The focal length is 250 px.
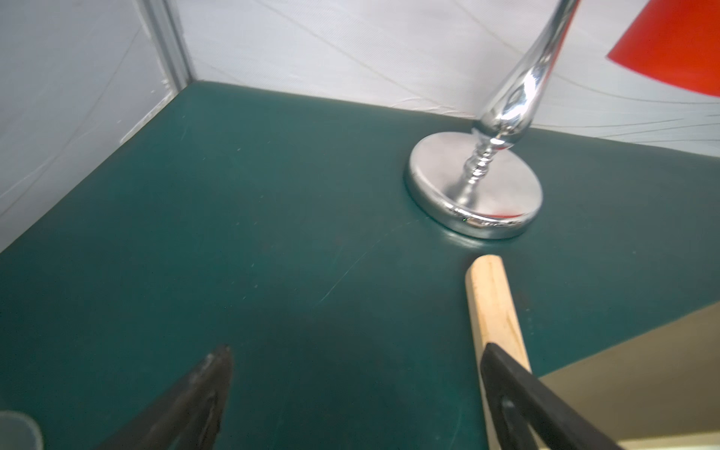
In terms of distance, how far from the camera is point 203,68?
37.9 cm

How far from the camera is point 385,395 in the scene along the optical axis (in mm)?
154

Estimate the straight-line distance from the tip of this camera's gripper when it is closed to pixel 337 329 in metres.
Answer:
0.085

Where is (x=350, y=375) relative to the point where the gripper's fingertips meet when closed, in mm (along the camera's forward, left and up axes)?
(64, 4, -43)

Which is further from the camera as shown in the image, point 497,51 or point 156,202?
point 497,51

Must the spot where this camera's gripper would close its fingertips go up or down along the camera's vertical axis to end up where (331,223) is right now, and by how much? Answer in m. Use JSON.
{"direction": "up", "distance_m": 0.046}

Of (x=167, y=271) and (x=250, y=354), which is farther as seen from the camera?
(x=167, y=271)

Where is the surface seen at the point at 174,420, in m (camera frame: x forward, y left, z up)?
(0.067, 0.048, -0.050)

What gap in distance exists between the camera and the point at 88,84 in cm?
27.3

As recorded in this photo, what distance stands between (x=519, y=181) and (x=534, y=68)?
0.385 feet

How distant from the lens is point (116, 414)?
138 millimetres

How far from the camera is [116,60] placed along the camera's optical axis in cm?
30.1

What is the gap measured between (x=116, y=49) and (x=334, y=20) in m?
0.265

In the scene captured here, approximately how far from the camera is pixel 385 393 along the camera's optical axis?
15.5 cm

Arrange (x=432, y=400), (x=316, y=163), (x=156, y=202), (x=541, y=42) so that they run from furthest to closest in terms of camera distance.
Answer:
(x=316, y=163)
(x=156, y=202)
(x=541, y=42)
(x=432, y=400)

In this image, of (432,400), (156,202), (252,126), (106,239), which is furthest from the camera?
(252,126)

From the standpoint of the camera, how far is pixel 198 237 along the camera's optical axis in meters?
0.214

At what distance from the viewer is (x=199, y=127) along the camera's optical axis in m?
0.317

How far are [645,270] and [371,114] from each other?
0.352 m

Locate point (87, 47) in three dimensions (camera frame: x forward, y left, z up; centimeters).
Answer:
(26.9, 28.9, 17.2)

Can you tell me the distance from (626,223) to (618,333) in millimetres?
155

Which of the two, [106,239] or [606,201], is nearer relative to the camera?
[106,239]

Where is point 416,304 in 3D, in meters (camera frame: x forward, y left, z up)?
(0.194, -0.046, -0.062)

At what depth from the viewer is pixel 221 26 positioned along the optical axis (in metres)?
0.336

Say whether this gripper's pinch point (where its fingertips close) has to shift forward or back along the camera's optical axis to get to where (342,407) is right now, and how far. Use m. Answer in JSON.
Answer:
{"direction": "forward", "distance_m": 0.053}

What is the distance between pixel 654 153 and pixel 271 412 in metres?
0.604

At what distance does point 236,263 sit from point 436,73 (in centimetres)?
35.3
